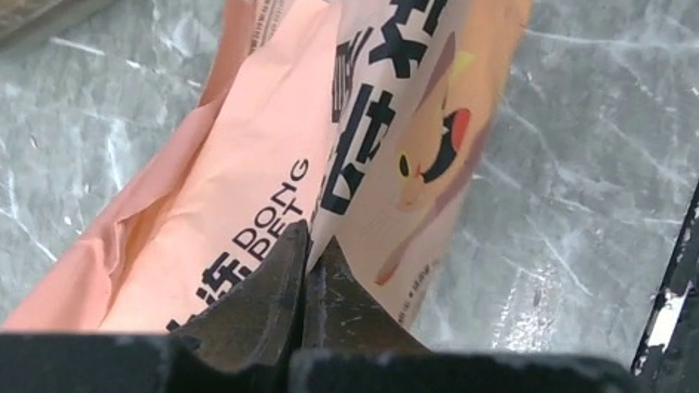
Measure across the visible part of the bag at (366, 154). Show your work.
Physical size ≈ 10.8 cm
Opposite edges: (217, 59), (458, 212)
Apparent size = √((458 - 217)² + (212 - 59)²) = 285 px
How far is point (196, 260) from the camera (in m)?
0.169
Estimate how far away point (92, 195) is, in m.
0.342
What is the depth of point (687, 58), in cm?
28.9
